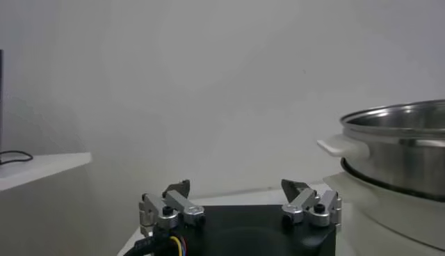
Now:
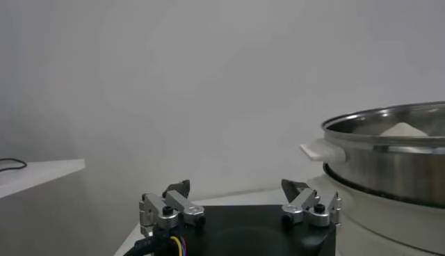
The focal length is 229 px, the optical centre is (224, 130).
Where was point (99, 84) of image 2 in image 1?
[106, 77]
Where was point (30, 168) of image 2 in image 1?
[36, 161]
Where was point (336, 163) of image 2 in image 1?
[358, 159]
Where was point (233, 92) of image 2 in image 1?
[242, 87]
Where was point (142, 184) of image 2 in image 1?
[148, 180]
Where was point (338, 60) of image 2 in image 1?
[353, 55]
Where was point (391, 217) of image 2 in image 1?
[421, 218]
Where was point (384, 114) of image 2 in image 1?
[408, 110]
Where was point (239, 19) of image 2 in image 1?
[250, 12]
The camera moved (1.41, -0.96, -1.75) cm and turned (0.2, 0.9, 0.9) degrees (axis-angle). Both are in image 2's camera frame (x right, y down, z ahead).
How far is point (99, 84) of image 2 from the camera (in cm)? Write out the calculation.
In image 1: (106, 77)
Lens distortion: small
Without the rotation = (106, 77) rotated by (-0.2, -0.9, -0.9) degrees = (101, 79)
Shift in y = 79 − 84 = -5 px, too small to triangulate
Estimated depth ≈ 68.6 cm
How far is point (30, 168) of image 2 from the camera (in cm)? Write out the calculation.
In image 1: (36, 161)
Lens distortion: small
Without the rotation = (36, 161) rotated by (-0.2, -0.9, -0.9) degrees = (30, 165)
Shift in y = 165 − 168 = -3 px, too small to triangulate
Estimated depth ≈ 47.9 cm
